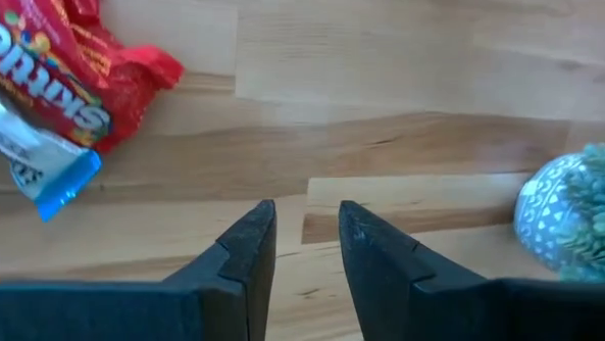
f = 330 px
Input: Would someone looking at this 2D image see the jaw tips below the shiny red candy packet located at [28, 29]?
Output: Yes.
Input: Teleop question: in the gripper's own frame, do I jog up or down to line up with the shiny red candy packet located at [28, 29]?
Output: Up.
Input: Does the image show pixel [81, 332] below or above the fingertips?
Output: Below.
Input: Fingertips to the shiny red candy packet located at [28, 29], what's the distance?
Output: Roughly 12.2 cm.
